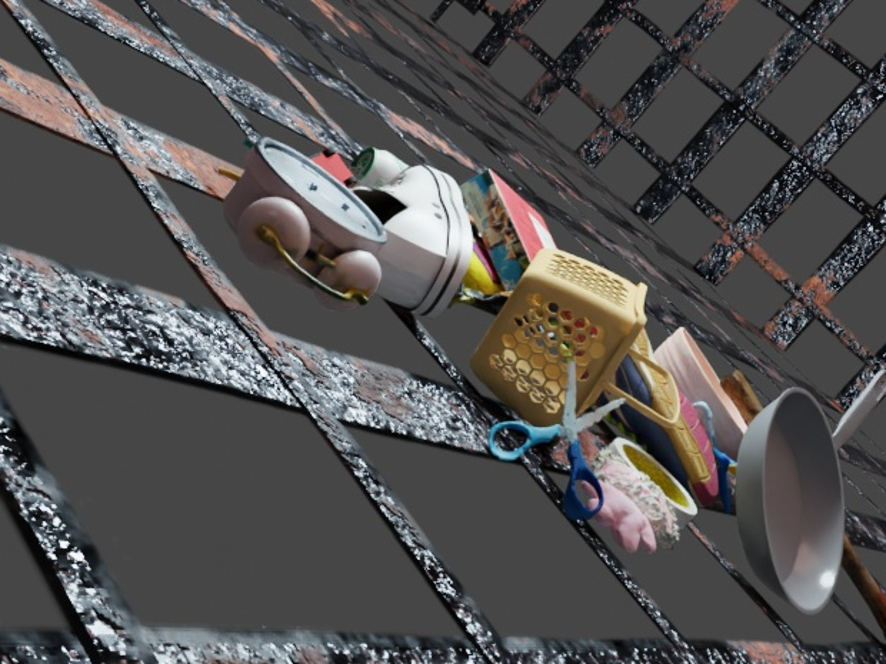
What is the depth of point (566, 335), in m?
1.022
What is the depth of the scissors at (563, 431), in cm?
95.5
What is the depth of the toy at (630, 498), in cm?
99.4
